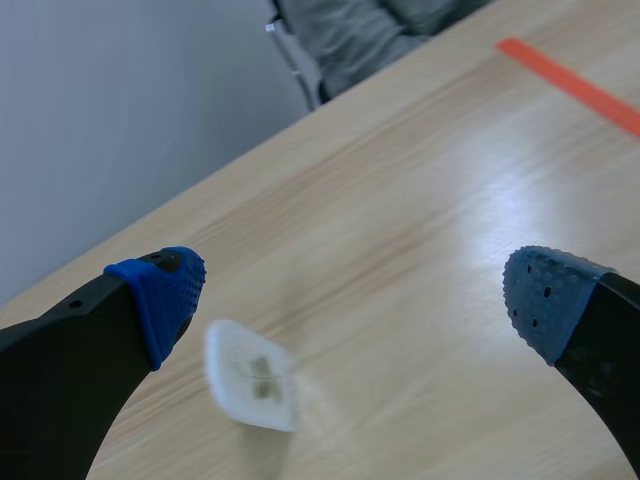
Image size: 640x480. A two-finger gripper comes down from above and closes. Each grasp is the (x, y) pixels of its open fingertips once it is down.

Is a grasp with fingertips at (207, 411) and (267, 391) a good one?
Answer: Yes

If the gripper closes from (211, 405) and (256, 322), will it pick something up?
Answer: Yes

